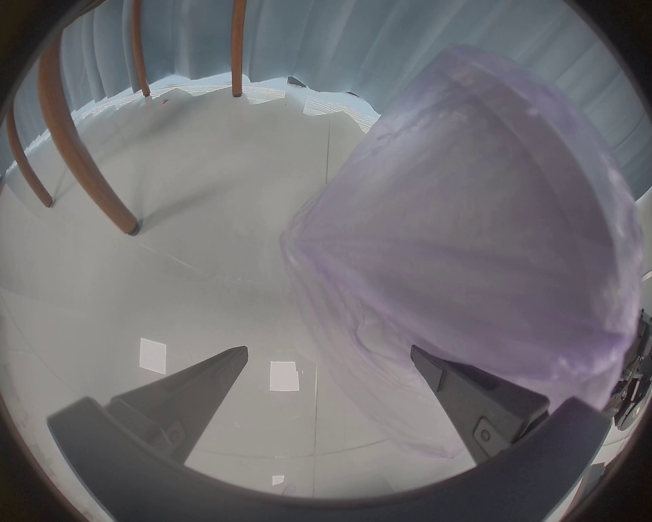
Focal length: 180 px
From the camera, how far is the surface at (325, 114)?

39.0cm, roughly.

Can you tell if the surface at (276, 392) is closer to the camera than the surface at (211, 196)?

yes

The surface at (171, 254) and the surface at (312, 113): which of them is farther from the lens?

The surface at (312, 113), by depth.

